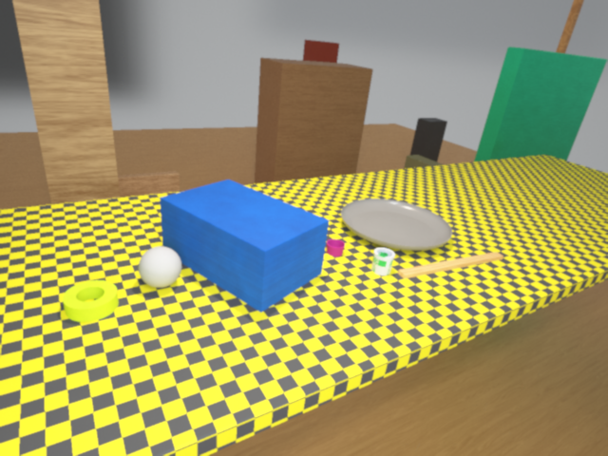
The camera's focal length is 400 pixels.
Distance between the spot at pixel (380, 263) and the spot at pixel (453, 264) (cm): 14.6
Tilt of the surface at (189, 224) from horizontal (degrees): 90
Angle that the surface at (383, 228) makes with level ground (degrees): 0
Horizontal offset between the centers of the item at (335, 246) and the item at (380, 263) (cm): 8.7
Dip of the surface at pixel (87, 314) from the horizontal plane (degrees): 90
